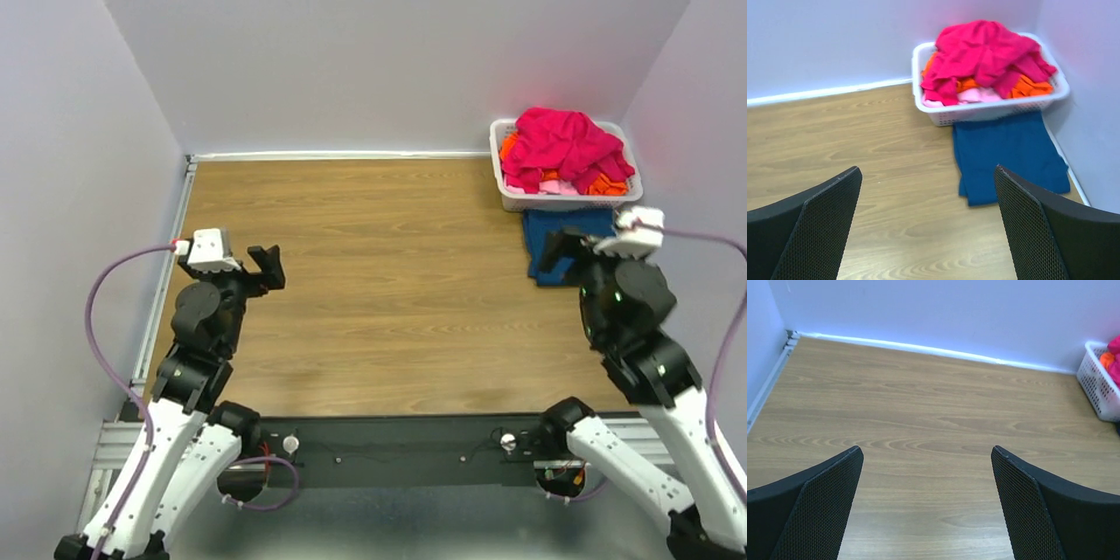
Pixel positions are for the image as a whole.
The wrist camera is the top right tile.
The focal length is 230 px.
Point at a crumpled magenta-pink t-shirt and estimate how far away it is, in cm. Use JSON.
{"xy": [980, 52], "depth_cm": 49.7}
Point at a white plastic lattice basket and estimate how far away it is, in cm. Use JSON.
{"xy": [992, 113], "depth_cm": 54.9}
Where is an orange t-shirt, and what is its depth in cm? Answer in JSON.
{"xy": [1027, 87], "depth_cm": 52.9}
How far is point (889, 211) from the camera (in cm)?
48.1
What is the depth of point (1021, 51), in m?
0.504
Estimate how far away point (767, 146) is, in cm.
61.0
